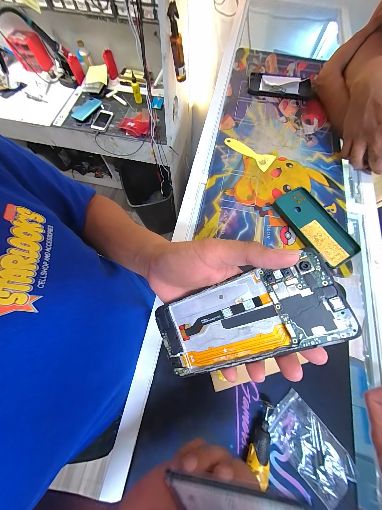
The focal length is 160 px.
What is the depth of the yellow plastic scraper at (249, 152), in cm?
39.2
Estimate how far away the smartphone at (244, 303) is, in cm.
15.1
